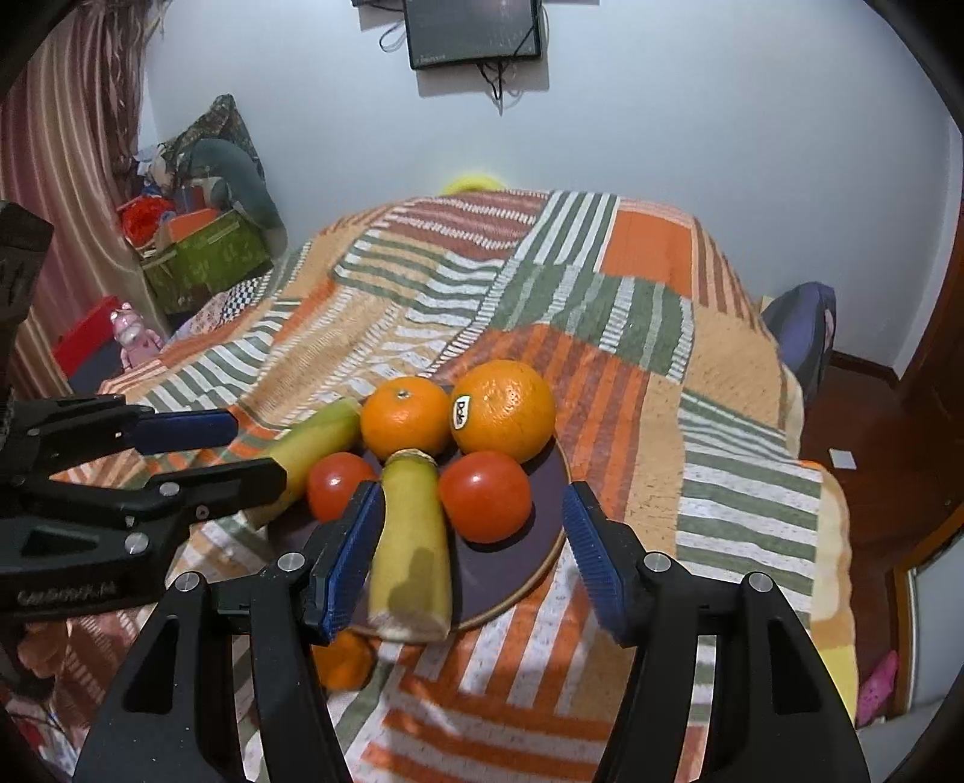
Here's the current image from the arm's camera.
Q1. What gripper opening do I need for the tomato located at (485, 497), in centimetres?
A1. 4.6cm

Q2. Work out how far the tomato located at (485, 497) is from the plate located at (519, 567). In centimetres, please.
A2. 4.2cm

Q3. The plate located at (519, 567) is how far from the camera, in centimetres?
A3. 17.7cm

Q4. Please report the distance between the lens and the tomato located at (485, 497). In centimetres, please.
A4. 17.9cm

